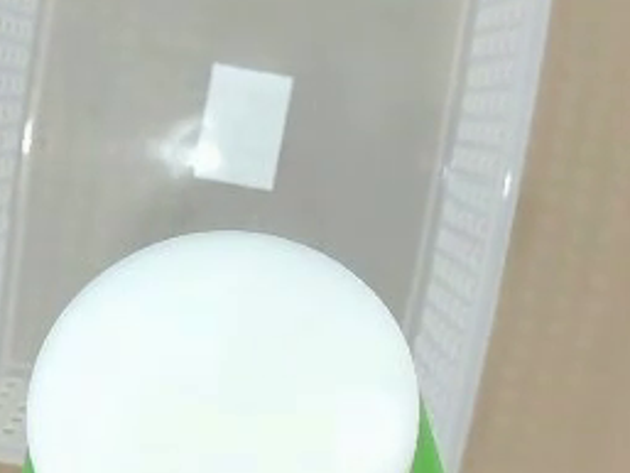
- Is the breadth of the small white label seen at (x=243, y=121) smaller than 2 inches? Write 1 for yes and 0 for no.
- 1
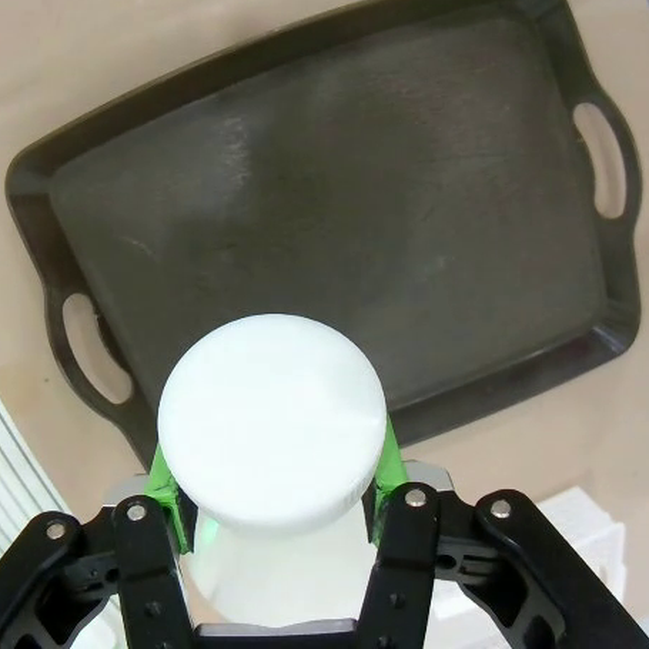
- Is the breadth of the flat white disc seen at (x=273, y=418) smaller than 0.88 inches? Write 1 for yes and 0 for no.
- 0
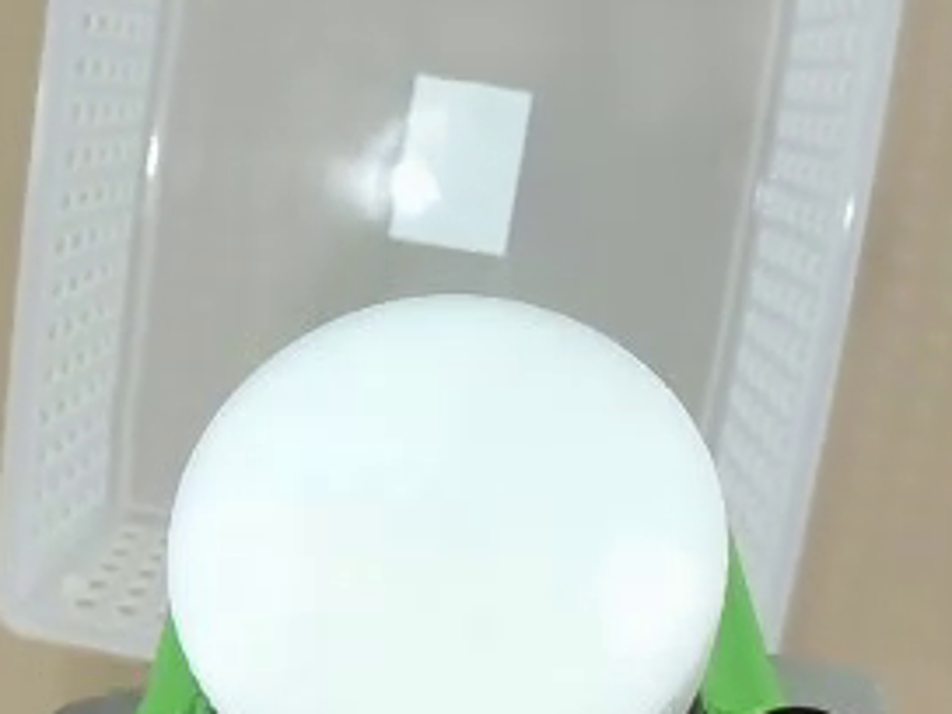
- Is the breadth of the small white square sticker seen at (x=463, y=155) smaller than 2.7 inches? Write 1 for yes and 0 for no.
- 1
